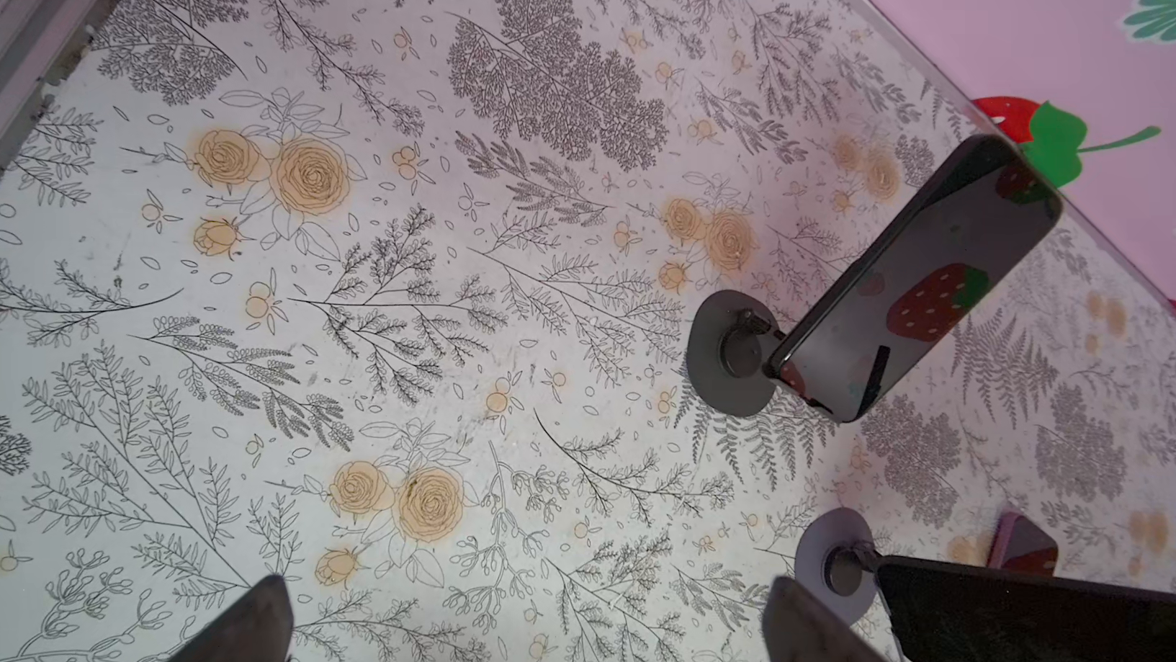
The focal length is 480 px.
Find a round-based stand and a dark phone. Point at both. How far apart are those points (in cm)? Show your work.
Round-based stand: pixel (734, 338), depth: about 33.0 cm
Dark phone: pixel (984, 209), depth: about 23.6 cm
Offset in the image plane: about 10.5 cm
Depth offset = 33.0 - 23.6 = 9.4 cm
Straight-line distance = sqrt(offset in the image plane^2 + depth offset^2) = sqrt(10.5^2 + 9.4^2) = 14.1 cm
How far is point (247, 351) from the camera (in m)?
0.245
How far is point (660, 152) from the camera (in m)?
0.329
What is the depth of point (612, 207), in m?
0.315
